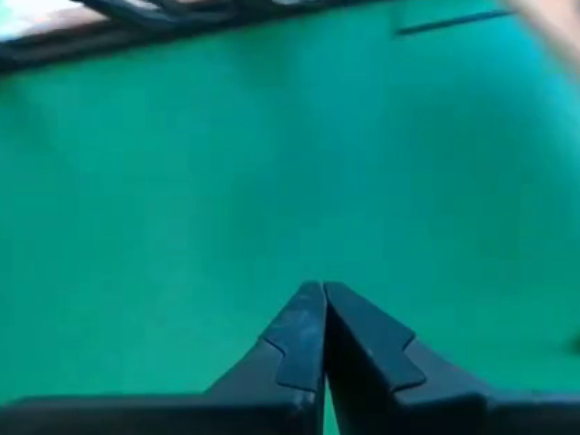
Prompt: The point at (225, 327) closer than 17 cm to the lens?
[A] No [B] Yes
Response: [A] No

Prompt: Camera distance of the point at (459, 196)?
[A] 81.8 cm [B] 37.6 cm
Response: [B] 37.6 cm

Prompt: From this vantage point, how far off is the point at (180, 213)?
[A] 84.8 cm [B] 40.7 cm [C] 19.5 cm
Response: [B] 40.7 cm

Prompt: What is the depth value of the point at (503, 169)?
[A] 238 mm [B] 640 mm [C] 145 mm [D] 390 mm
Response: [D] 390 mm

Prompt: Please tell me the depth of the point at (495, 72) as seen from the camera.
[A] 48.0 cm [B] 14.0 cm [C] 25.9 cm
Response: [A] 48.0 cm

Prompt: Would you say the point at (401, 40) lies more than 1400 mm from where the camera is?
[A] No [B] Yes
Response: [A] No

